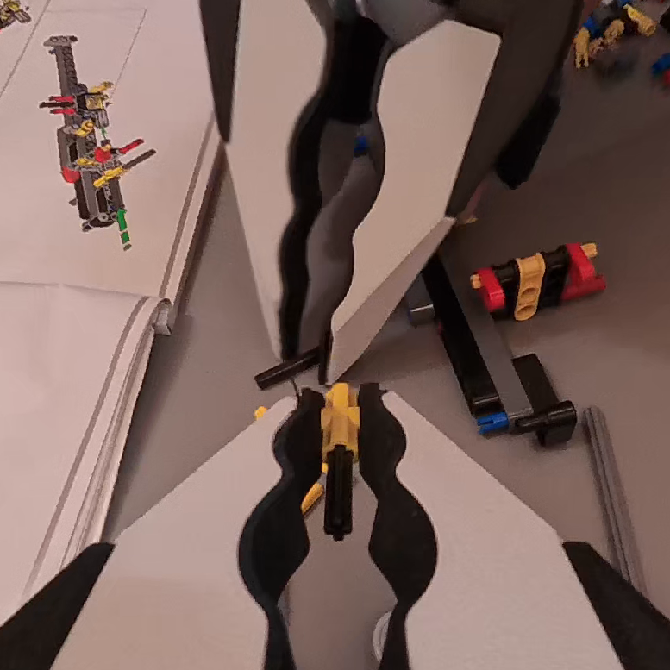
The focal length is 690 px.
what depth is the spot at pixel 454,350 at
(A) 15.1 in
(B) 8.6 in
B

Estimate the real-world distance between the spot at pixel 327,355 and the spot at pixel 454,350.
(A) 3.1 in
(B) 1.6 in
B

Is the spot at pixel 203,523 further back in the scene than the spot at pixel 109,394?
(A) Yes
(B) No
B

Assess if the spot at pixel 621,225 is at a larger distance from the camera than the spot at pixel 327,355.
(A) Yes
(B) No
A

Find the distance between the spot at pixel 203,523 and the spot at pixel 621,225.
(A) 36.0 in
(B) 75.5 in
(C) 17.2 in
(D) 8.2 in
D

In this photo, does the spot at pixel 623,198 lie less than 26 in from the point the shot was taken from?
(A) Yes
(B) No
A

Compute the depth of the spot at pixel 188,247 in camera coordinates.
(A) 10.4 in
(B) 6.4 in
A

